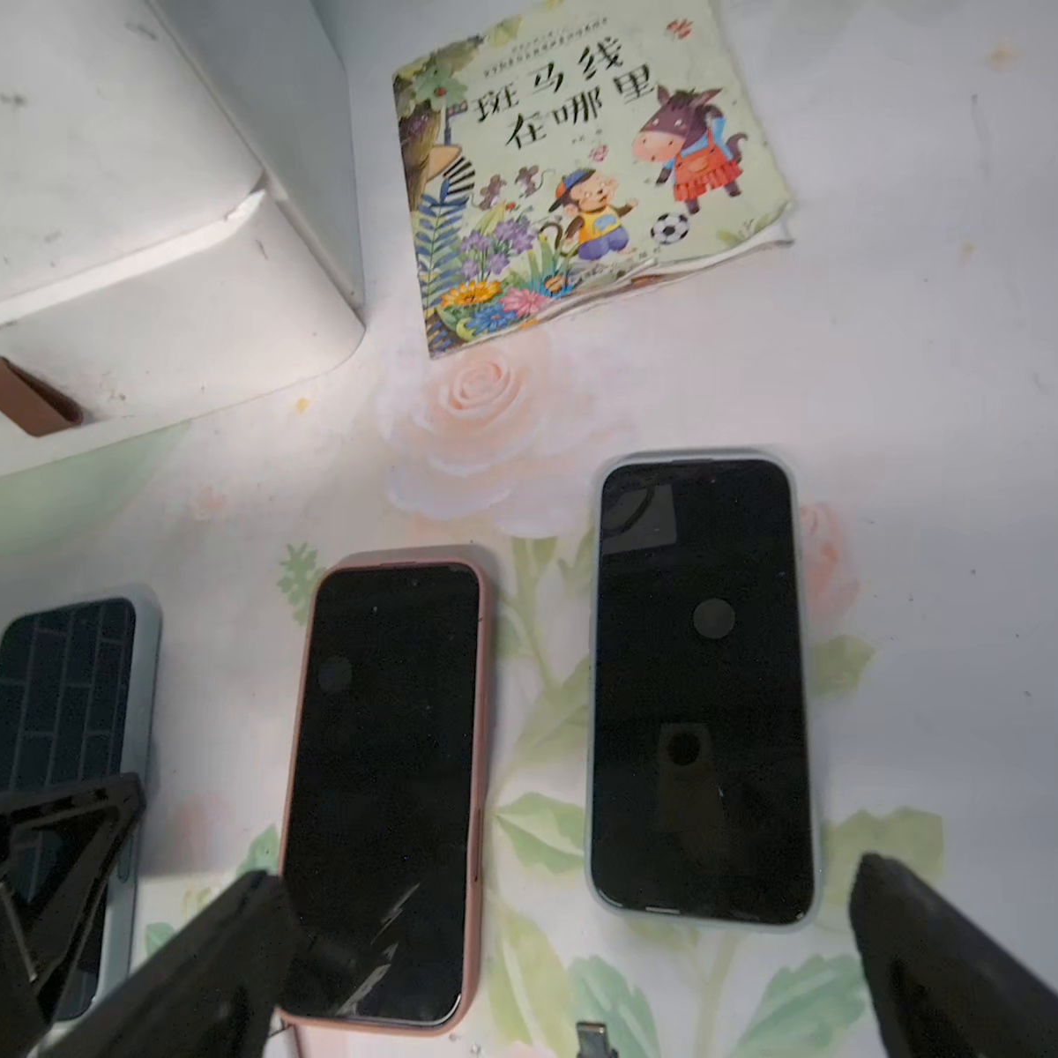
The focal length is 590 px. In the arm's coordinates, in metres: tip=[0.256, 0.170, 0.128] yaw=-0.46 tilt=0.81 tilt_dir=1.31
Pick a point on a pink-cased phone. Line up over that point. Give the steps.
Pink-cased phone: at (426, 556)
Going straight down, the gripper lands at: (628, 826)
Gap right in the picture ~ -0.077 m
Gap up in the picture ~ 0.092 m
Picture right, in the arm's axes = (cos(yaw), sin(yaw)) = (cos(-0.46), sin(-0.46)) = (0.896, -0.444)
Picture up, in the arm's axes = (-sin(yaw), cos(yaw)) = (0.444, 0.896)
Move = gap right * picture right + gap up * picture up = -0.077 * (0.896, -0.444) + 0.092 * (0.444, 0.896) = (-0.028, 0.117) m
Target = tip + move = (0.256, 0.170) + (-0.028, 0.117) = (0.228, 0.287) m
Length of the move = sqrt((-0.028)**2 + 0.117**2) = 0.120 m
Already lined up (within 0.02 m)? 0.120 >= 0.02, so no
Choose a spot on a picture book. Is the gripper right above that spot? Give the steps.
Picture book: at (584, 152)
Going straight down, the gripper lands at: (628, 826)
Gap right in the picture ~ -0.011 m
Gap up in the picture ~ 0.287 m
Picture right, in the arm's axes = (cos(yaw), sin(yaw)) = (cos(-0.46), sin(-0.46)) = (0.896, -0.444)
Picture up, in the arm's axes = (-sin(yaw), cos(yaw)) = (0.444, 0.896)
Move = gap right * picture right + gap up * picture up = -0.011 * (0.896, -0.444) + 0.287 * (0.444, 0.896) = (0.118, 0.262) m
Target = tip + move = (0.256, 0.170) + (0.118, 0.262) = (0.374, 0.432) m
Length of the move = sqrt(0.118**2 + 0.262**2) = 0.287 m
Lined up (within 0.02 m)? 0.287 >= 0.02, so no
